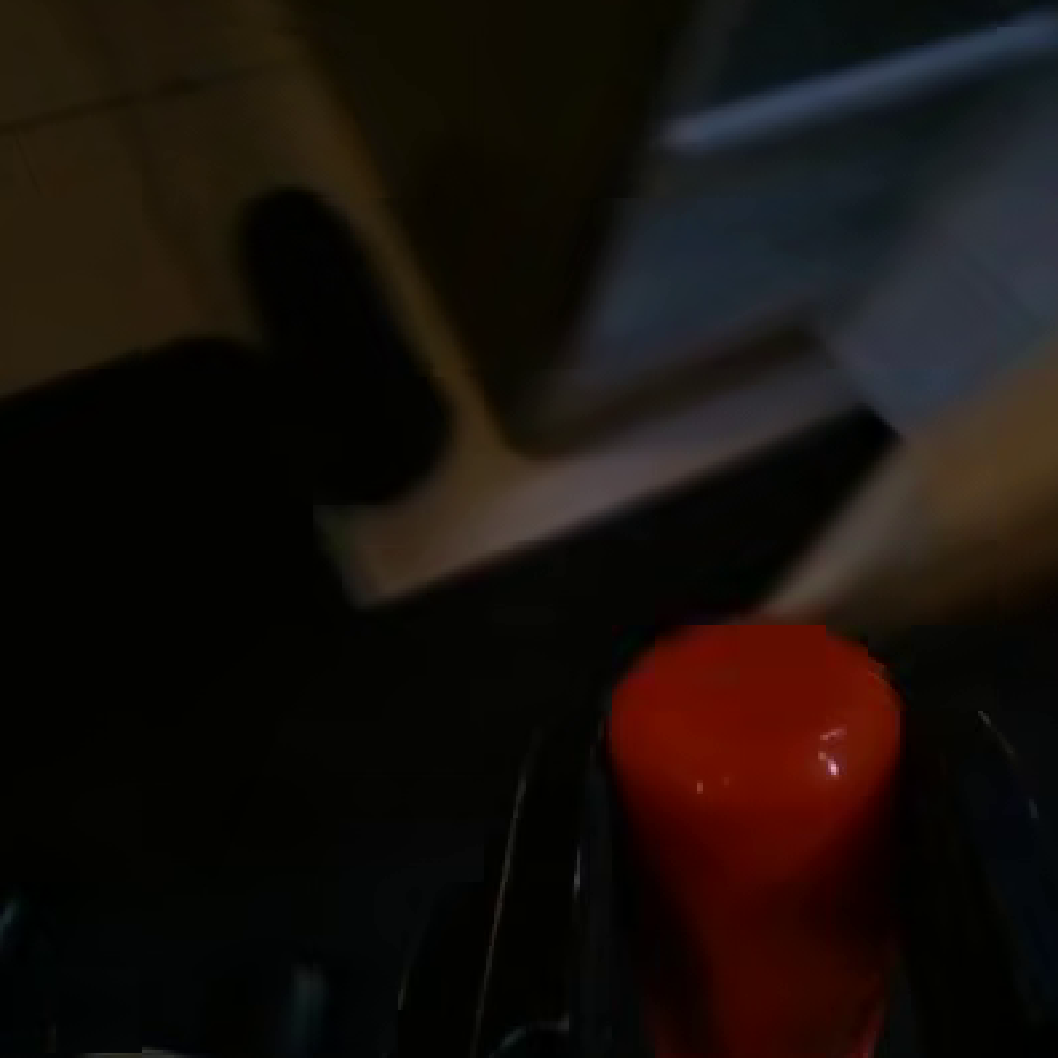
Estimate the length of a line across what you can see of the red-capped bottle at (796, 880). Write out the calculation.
Physical span ≈ 2.0 cm
Edge pixels: (639, 880), (888, 880)
Span in pixels = 888 - 639 = 249 px
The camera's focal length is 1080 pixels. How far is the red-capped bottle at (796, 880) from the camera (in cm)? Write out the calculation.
Distance from the camera = focal length * physical span / span in pixels = 1080 * 2.0 / 249 = 8.7 cm
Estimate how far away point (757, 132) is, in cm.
45.6
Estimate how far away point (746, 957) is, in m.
0.090
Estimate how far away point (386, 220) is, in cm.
72.8
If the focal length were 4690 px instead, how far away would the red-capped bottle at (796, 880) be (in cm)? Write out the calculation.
Distance from the camera = focal length * physical span / span in pixels = 4690 * 2.0 / 249 = 37.7 cm
